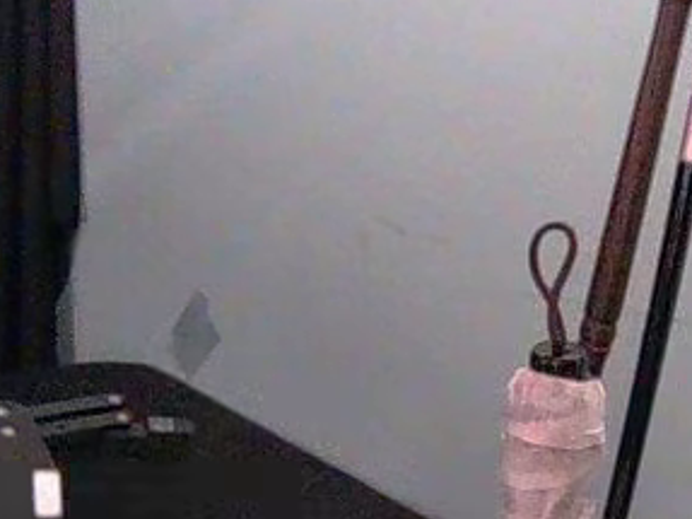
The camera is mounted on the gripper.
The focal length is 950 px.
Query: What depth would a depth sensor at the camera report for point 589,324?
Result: 332 mm
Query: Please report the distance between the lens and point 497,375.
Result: 577 mm
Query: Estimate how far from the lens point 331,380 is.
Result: 696 mm
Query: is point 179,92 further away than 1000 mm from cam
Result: Nope
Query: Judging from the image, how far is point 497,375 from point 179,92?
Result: 390 mm
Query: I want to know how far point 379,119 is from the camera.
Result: 646 mm
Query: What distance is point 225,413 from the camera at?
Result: 769 mm
